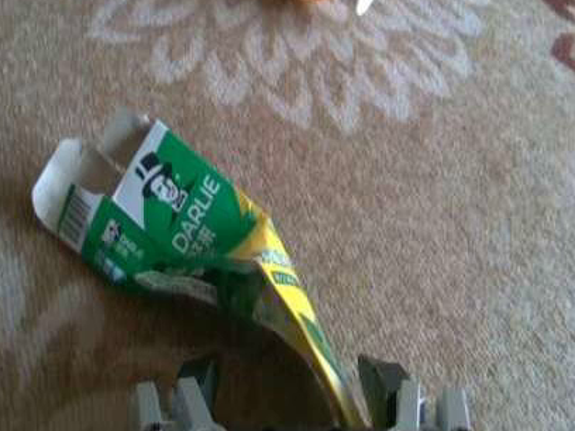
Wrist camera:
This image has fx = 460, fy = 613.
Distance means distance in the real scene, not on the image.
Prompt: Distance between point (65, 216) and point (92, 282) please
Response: ~28 millimeters

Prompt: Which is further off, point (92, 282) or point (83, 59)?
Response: point (83, 59)

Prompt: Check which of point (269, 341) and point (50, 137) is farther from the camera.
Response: point (50, 137)

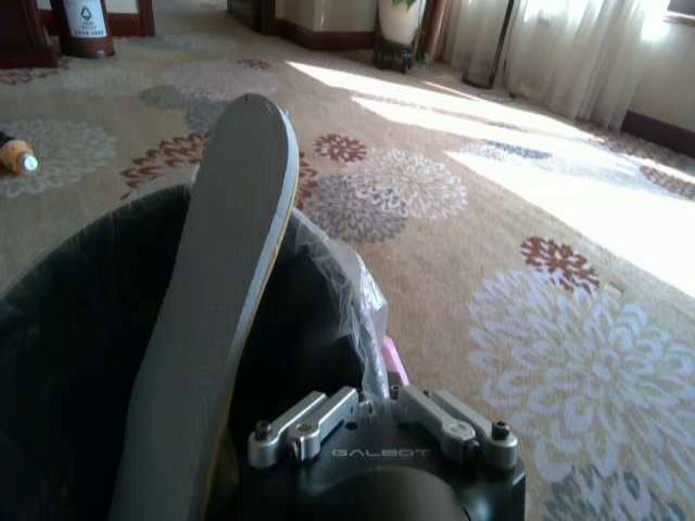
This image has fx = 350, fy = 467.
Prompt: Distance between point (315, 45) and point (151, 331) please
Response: ~2631 millimeters

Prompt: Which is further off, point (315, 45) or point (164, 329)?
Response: point (315, 45)

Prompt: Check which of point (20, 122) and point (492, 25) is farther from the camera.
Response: point (492, 25)

